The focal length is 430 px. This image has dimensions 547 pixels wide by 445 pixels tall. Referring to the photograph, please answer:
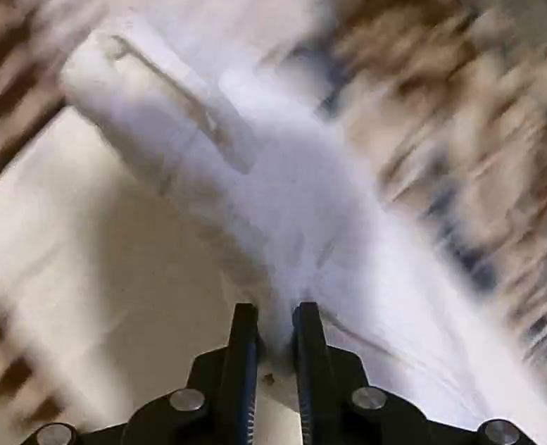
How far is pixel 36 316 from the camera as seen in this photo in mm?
220

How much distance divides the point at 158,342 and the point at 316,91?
191 mm

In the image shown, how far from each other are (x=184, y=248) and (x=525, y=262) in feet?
1.028

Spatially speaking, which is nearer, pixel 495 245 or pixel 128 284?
pixel 128 284

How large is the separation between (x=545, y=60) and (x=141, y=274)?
1.505ft

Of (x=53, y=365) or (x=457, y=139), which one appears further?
(x=457, y=139)

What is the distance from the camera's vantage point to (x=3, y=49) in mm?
204

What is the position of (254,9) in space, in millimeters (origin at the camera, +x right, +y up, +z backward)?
(-13, 141, -259)

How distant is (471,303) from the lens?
1.089 feet

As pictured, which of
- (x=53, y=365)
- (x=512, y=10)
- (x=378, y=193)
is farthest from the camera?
(x=512, y=10)

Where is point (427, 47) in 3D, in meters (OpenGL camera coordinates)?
(0.127, 0.142, -0.313)

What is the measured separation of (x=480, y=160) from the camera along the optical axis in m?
0.331

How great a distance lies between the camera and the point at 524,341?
1.205 feet

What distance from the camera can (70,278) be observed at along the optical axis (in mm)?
228

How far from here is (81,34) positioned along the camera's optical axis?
0.221 m

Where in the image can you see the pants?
(212, 148)

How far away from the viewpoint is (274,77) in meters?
0.265

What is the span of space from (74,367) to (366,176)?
0.228 meters
